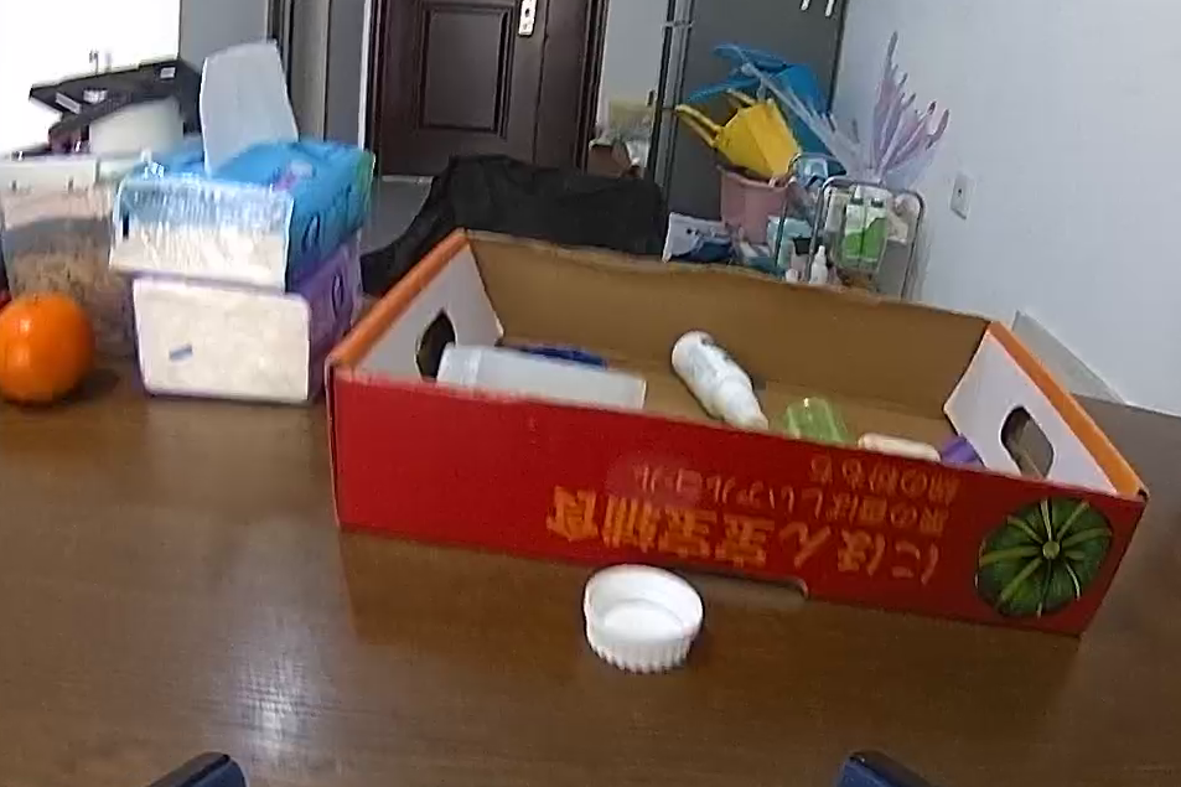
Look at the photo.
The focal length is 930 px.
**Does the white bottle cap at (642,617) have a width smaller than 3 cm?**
no

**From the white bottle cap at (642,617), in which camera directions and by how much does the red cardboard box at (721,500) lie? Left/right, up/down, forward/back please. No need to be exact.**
3 cm to the right, 4 cm up and 2 cm forward

